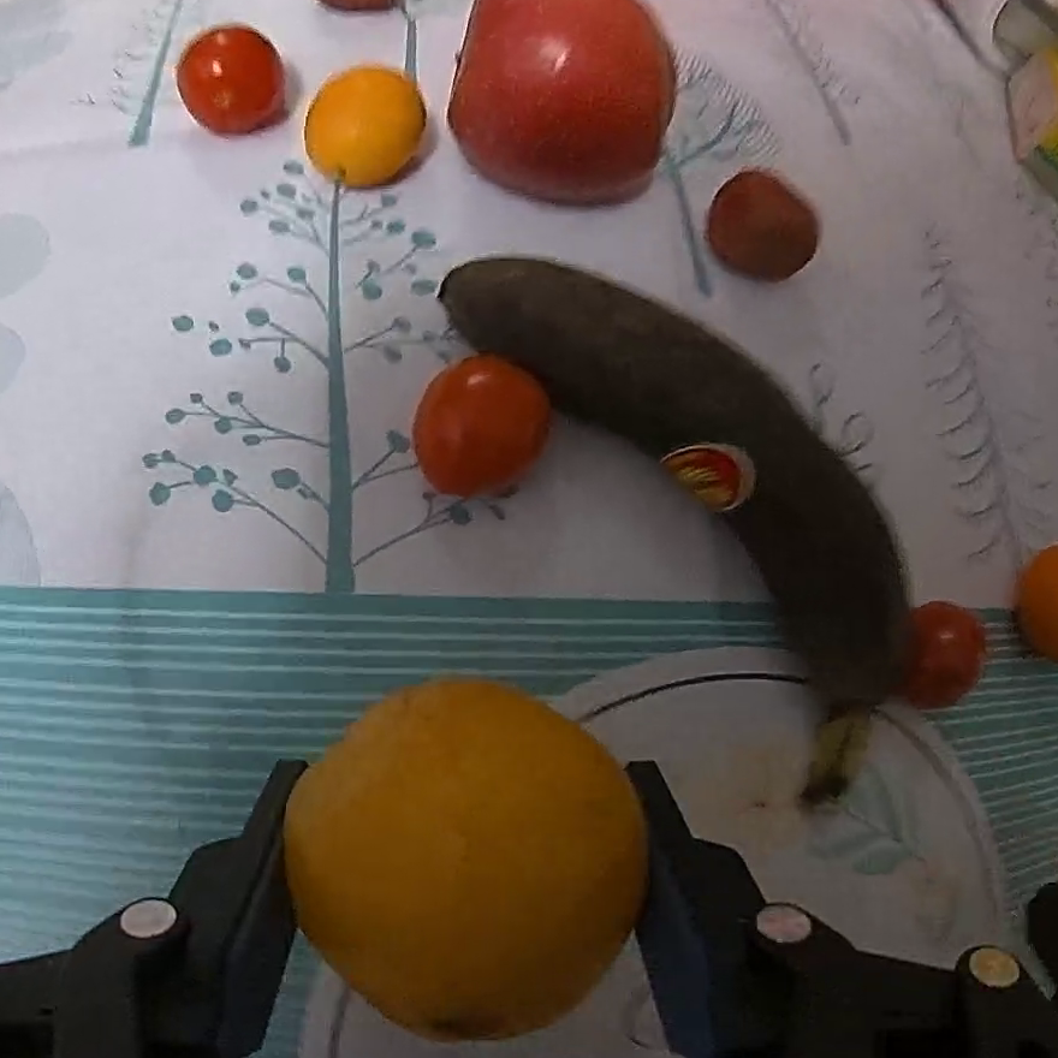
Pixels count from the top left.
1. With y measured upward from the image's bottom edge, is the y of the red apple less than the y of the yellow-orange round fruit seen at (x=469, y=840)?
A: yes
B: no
B
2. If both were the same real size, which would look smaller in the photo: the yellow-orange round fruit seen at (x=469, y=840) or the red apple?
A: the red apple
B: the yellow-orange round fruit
A
